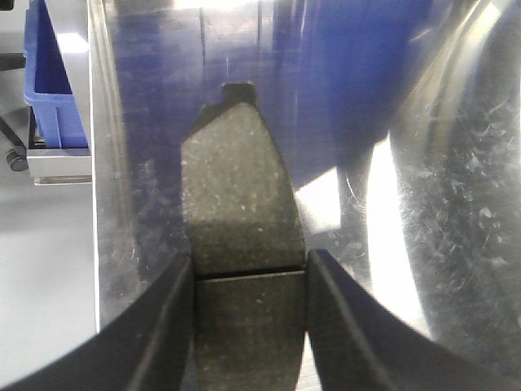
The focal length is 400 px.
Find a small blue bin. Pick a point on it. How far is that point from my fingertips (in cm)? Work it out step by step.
Where the fingertips would meet: pixel (250, 277), depth ≈ 12.0 cm
Small blue bin: pixel (47, 93), depth ≈ 86.9 cm
Ahead = object depth - fingertip depth = 86.9 - 12.0 = 74.9 cm
Right of the fingertips ≈ -43.4 cm
Down from the fingertips ≈ -21.0 cm
Distance = √(ahead² + right² + down²) = √(74.9² + (-43.4)² + (-21.0)²) = 89.1 cm
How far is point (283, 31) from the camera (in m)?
0.453
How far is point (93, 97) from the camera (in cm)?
35.7
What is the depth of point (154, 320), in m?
0.079
